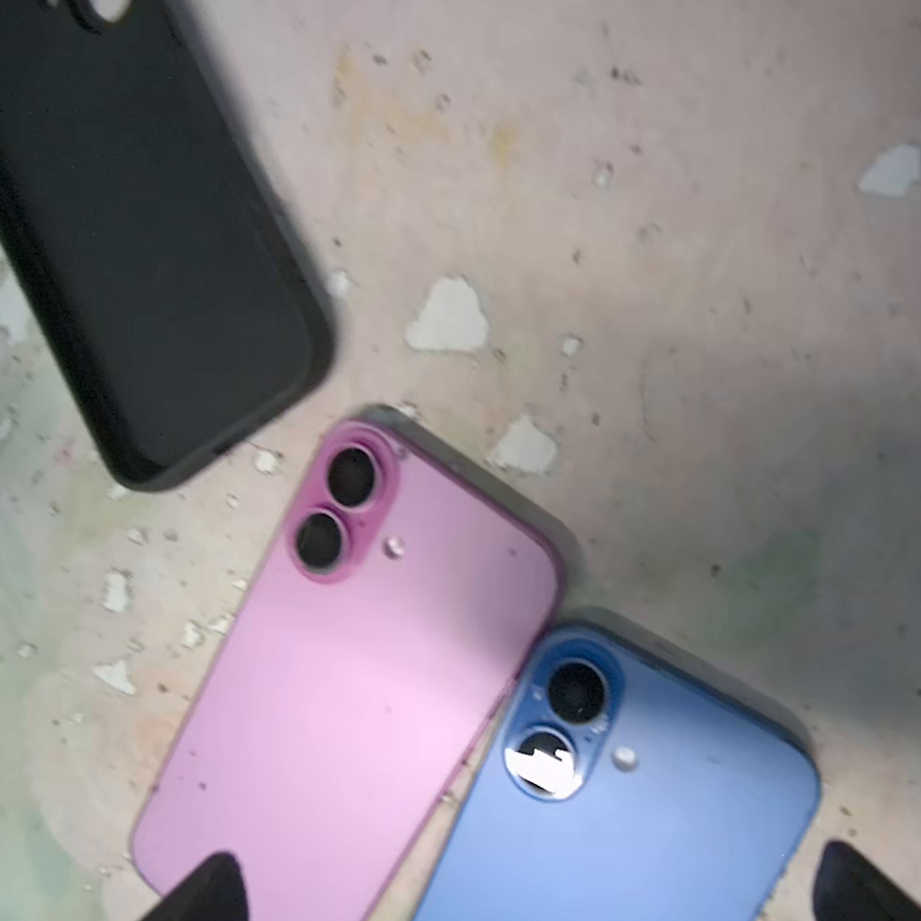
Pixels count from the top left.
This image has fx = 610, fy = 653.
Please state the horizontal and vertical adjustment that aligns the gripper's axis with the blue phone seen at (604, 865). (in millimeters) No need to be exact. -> It's 22 mm right and 45 mm down.
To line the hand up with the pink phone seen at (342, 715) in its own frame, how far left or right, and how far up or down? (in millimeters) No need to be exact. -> Move the gripper 46 mm left and 27 mm down.
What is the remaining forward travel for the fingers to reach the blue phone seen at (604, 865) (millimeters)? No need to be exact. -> 35 mm from the fingertips.
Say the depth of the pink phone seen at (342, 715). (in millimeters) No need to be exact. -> It's roughly 164 mm from the lens.
